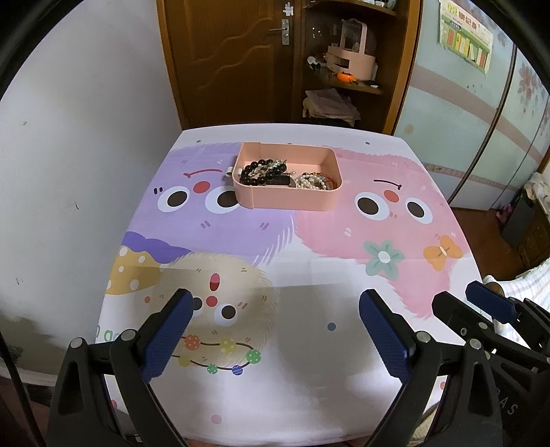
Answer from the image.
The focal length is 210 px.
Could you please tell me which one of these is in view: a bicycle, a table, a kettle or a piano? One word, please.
Table
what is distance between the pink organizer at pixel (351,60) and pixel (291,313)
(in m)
1.025
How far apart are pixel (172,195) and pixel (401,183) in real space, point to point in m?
0.474
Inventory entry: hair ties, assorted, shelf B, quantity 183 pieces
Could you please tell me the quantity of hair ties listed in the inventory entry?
183 pieces
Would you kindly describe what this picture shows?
A table with a colourful cartoon-patterned top holds an open box of small items, with black gripper parts in the foreground and a wooden cabinet behind.
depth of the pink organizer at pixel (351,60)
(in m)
0.668
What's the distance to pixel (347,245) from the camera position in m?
0.302
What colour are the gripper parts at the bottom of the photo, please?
Mostly black
